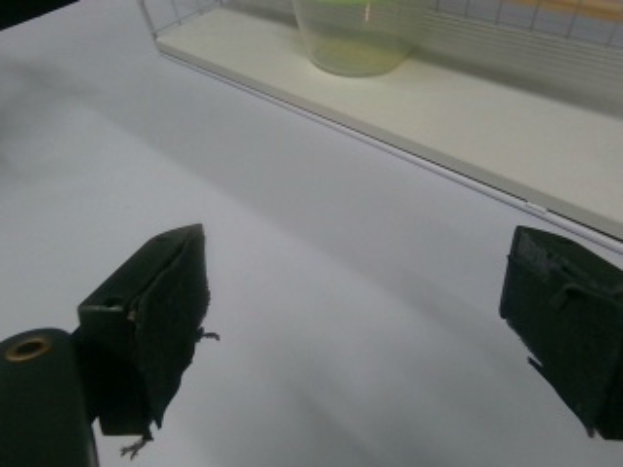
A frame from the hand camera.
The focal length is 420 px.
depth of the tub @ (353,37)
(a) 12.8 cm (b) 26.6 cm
(b) 26.6 cm

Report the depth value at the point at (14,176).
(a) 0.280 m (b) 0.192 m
(a) 0.280 m

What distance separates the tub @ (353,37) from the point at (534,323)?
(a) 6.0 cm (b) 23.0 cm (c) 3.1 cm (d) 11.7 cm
(b) 23.0 cm

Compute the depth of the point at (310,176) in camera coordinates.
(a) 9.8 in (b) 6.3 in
(a) 9.8 in

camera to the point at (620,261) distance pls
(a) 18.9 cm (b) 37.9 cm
(a) 18.9 cm

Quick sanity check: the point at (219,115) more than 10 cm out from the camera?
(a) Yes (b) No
(a) Yes

